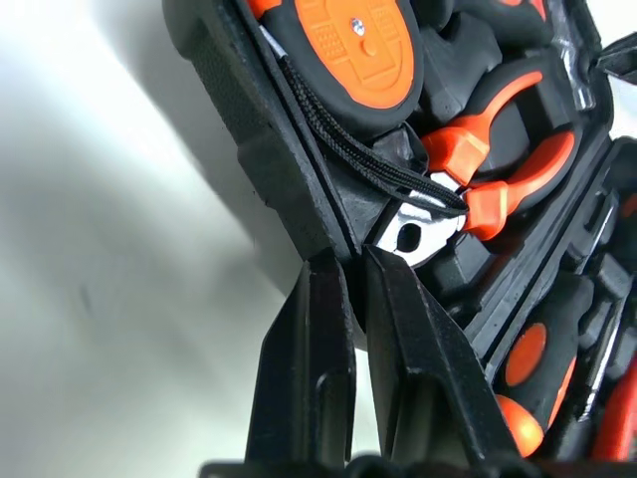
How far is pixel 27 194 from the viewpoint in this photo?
3.96 inches

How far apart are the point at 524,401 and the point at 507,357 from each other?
0.01 metres

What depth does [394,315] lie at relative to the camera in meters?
0.07

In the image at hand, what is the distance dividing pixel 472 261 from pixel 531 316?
0.04 meters

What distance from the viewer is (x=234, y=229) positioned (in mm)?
121

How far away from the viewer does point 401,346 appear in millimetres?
63

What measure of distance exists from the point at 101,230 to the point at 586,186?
0.608 feet

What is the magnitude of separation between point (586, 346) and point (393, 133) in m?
0.11

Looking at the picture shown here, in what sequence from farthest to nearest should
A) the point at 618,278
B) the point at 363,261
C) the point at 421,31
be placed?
the point at 618,278 > the point at 421,31 > the point at 363,261

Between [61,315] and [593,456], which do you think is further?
[593,456]

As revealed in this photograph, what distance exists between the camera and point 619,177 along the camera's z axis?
0.593 ft

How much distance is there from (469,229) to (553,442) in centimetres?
8.0

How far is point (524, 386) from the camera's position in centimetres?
12.5

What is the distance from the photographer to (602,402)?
0.478 feet

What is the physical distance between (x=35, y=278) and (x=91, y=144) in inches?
1.50

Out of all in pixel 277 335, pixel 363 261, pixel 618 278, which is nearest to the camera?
pixel 277 335

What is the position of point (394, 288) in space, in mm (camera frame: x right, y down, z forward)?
(15, 9, 75)

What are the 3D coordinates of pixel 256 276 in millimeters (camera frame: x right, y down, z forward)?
(-19, 11, 121)

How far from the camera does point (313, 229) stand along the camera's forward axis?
0.318 feet

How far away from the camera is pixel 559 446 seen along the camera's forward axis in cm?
13.4

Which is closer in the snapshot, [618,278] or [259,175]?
[259,175]

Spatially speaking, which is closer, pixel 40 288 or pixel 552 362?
pixel 40 288

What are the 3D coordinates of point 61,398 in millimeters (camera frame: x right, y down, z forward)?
(-60, 37, 92)
